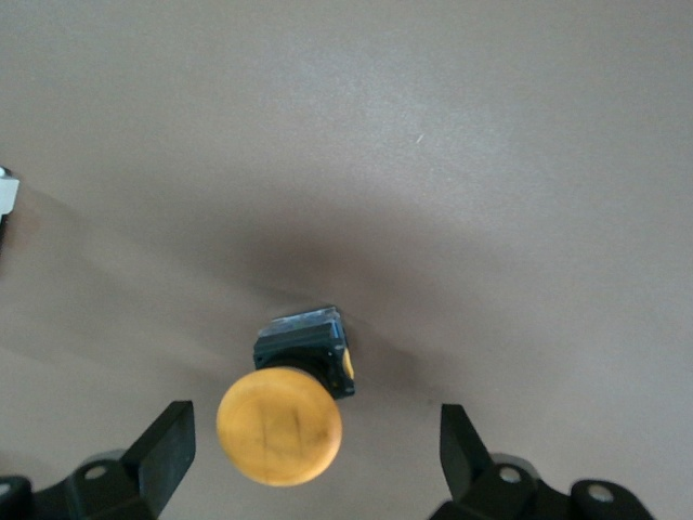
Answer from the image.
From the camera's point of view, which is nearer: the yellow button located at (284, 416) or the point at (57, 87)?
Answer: The yellow button located at (284, 416) is closest.
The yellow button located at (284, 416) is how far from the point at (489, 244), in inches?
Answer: Approximately 4.7 in.
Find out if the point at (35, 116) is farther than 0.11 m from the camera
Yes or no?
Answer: yes
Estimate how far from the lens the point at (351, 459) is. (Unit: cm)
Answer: Depth: 21.4 cm.
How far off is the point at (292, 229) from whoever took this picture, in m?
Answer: Somewhere near 0.192 m.
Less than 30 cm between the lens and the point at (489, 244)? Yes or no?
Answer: yes
